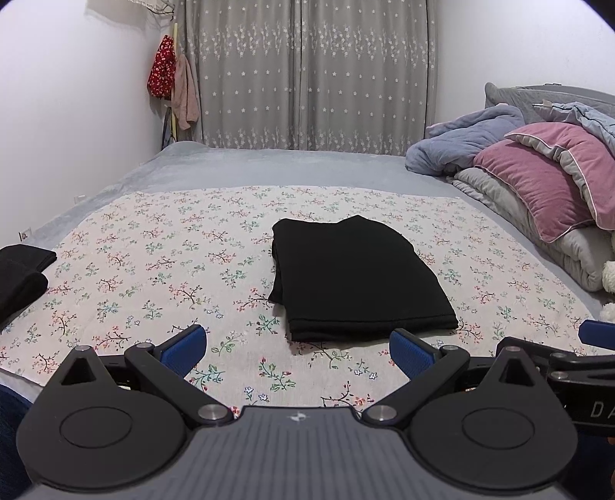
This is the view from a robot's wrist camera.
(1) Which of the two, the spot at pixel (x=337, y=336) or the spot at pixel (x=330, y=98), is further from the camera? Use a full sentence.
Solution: Measured from the camera, the farther of the spot at pixel (x=337, y=336) and the spot at pixel (x=330, y=98) is the spot at pixel (x=330, y=98).
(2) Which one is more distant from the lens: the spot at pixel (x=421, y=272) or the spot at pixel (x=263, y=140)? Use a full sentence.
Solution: Ranking the spot at pixel (x=421, y=272) and the spot at pixel (x=263, y=140) by depth, the farther comes out as the spot at pixel (x=263, y=140).
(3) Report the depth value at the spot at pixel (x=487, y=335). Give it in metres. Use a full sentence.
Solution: By my estimate, the spot at pixel (x=487, y=335) is 0.30 m from the camera.
